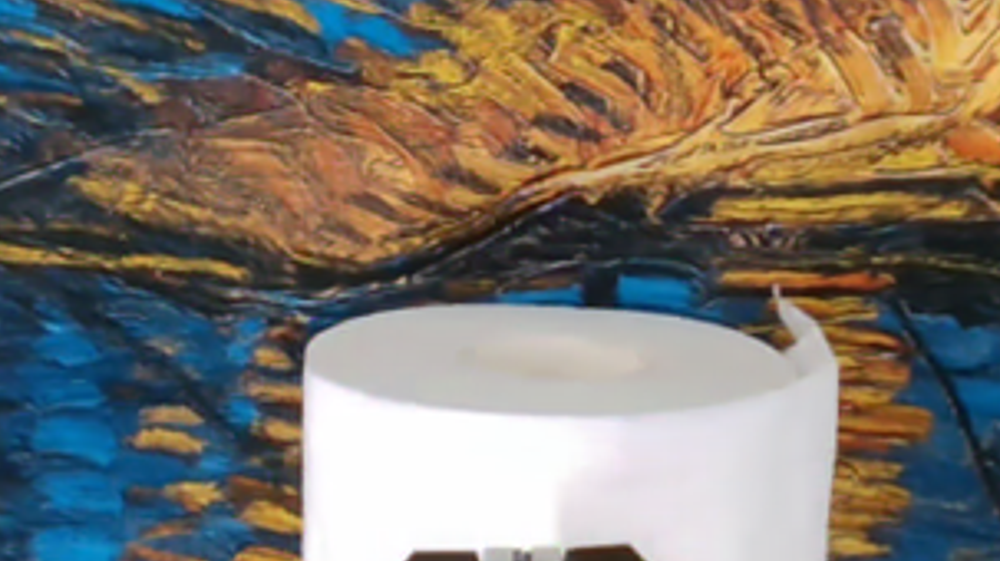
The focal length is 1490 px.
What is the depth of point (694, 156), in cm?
38.9
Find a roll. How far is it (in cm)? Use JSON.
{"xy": [509, 424], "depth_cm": 28.8}
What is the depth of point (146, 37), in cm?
38.3
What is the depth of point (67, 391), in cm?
39.6
